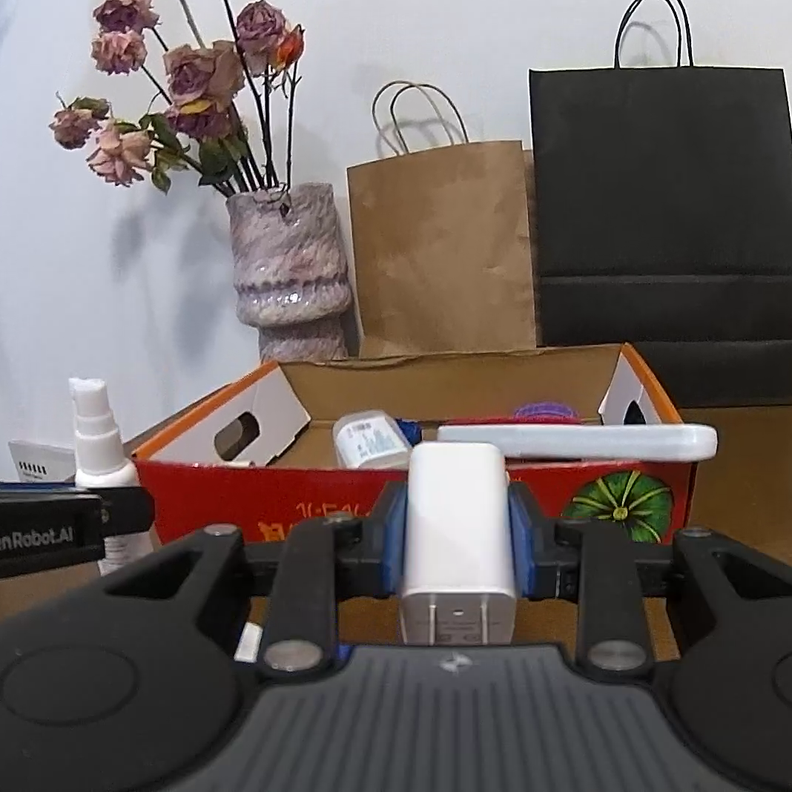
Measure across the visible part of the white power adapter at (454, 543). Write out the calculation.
Real size ≈ 2.1 cm
Endpoints: (405, 543), (510, 545)
Apparent size = √((510 - 405)² + (545 - 543)²) = 105 px
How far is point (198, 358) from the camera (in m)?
0.762
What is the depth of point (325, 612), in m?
0.066
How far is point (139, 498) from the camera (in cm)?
16.2
